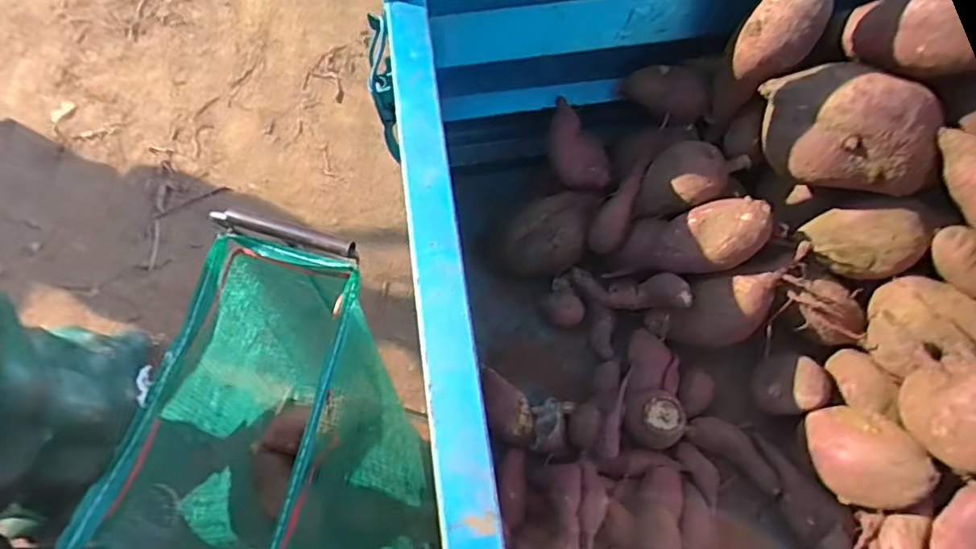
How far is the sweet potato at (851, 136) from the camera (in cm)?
57.3
